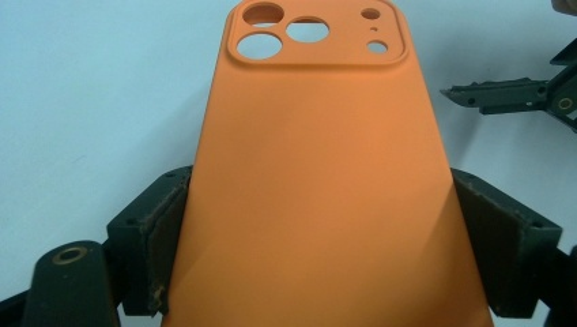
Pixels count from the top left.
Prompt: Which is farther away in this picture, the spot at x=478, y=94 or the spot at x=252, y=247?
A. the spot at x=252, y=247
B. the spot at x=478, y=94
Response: B.

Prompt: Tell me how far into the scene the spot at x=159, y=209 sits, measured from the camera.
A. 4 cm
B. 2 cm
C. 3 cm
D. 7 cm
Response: D.

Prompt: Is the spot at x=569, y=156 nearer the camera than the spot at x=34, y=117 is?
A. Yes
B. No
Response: B.

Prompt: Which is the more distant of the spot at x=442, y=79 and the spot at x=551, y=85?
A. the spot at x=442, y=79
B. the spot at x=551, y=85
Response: A.

